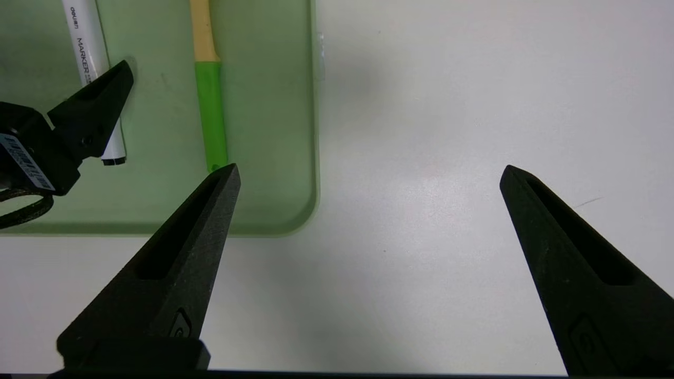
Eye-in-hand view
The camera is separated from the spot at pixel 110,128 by 20.6 centimetres.
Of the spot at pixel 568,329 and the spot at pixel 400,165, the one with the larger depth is the spot at pixel 400,165.
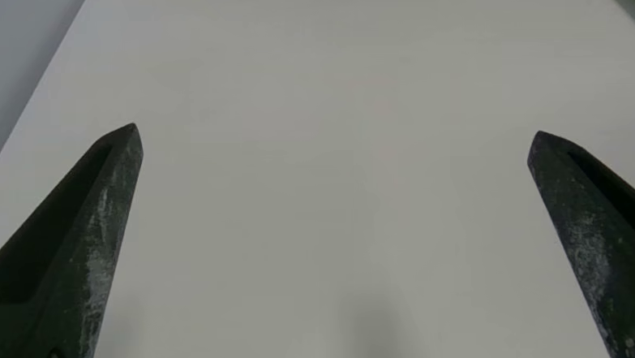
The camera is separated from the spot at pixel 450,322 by 20.2 centimetres.
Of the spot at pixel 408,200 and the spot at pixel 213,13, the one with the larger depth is the spot at pixel 213,13.
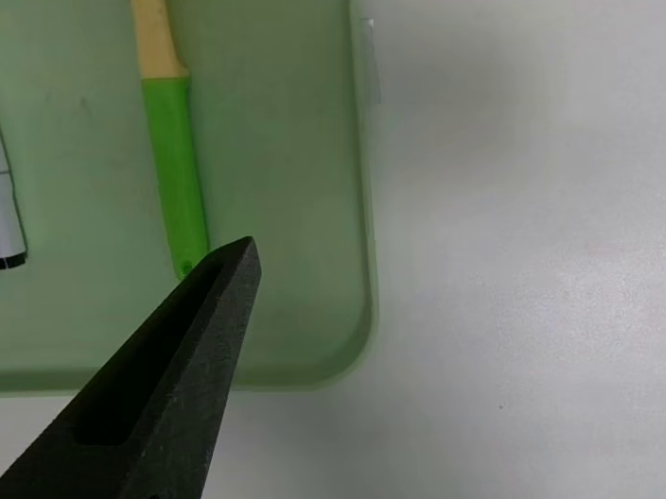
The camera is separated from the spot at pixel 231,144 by 24.8 centimetres.
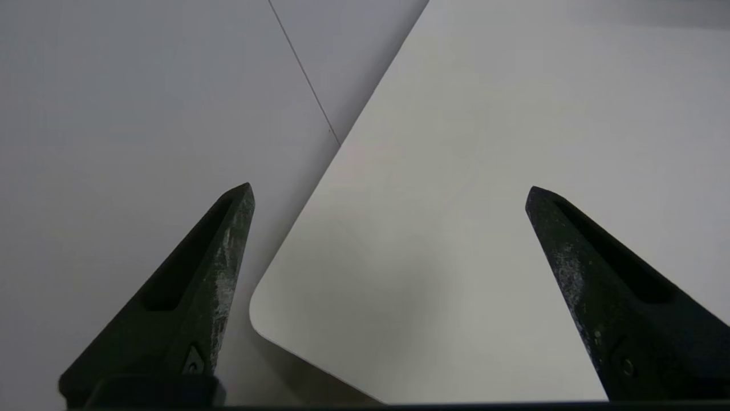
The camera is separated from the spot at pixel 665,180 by 25.7 centimetres.
